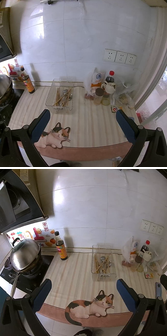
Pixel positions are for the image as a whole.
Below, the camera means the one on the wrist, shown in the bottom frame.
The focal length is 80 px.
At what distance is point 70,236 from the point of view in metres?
0.611

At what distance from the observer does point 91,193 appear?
1.225ft

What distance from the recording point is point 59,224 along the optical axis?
54.7cm

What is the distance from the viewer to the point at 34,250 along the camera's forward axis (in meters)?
0.491

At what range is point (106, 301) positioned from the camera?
0.380 metres

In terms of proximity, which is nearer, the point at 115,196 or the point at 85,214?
the point at 115,196

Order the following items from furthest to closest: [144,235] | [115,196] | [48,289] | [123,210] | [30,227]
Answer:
[30,227] > [144,235] > [123,210] > [115,196] > [48,289]

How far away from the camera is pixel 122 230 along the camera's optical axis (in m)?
0.505

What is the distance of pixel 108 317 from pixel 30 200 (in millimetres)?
792

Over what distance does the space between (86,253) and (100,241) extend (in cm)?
16.0

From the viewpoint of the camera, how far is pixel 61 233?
1.980ft

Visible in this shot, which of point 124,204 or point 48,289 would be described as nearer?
point 48,289

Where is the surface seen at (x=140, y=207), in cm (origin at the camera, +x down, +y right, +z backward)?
(-30.1, 37.6, -35.4)

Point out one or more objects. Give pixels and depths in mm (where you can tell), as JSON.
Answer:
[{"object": "soy sauce bottle", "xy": [60, 248], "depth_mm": 559}, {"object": "clear plastic bin", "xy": [103, 265]}, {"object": "lidded wok", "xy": [25, 255], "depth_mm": 429}]

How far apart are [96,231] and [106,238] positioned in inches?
3.74

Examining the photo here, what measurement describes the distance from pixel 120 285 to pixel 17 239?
0.743 m

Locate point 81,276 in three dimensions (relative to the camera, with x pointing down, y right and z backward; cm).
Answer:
(16.4, -1.2, -52.3)

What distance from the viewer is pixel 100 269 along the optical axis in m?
0.546
